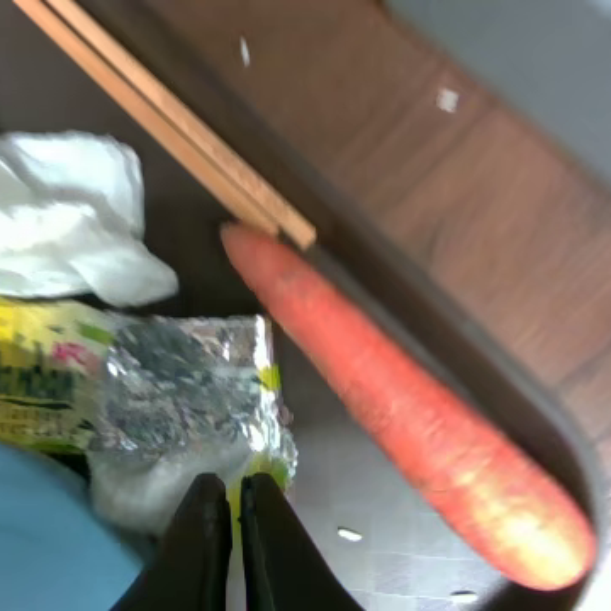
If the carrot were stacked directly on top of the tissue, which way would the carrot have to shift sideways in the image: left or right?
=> left
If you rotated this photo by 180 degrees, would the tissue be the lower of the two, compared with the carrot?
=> yes
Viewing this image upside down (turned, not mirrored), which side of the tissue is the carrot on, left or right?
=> left
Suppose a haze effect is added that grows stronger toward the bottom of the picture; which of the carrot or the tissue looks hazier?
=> the carrot
